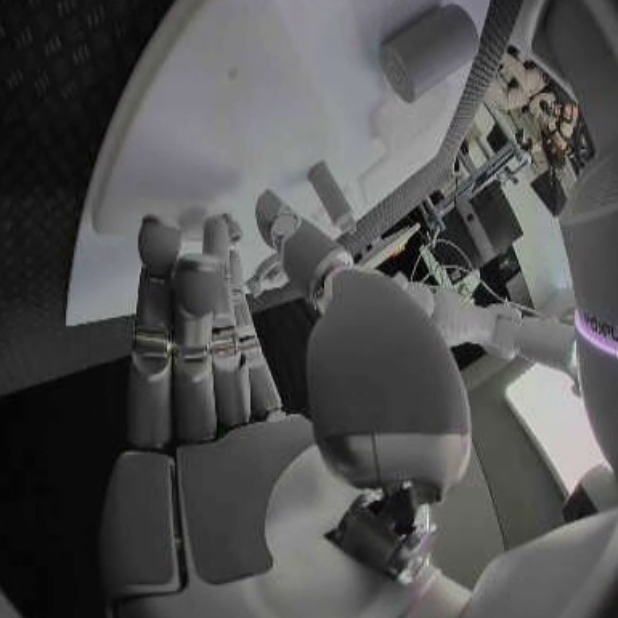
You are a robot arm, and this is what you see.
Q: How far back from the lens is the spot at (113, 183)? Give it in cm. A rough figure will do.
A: Around 6 centimeters
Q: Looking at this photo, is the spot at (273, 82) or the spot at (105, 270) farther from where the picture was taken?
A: The spot at (105, 270)
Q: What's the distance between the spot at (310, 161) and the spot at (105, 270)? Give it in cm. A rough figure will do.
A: Around 16 centimeters
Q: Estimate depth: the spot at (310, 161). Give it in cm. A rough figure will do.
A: Around 14 centimeters
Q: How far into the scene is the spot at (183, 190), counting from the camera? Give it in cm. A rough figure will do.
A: Around 9 centimeters
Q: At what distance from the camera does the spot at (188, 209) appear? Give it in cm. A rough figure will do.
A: Around 11 centimeters
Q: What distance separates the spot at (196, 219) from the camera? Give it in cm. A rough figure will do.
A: Around 12 centimeters
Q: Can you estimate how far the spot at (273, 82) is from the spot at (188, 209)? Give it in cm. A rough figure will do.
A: Around 7 centimeters
